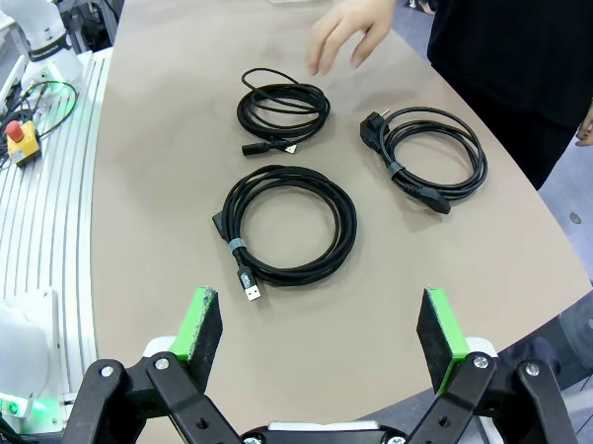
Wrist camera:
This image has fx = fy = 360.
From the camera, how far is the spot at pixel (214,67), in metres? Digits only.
0.585
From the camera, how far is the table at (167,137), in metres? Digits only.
0.486
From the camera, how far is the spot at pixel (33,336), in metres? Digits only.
0.424
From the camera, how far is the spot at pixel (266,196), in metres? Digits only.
0.427
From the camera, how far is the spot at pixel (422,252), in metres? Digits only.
0.387
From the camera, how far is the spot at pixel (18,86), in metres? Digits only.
0.823
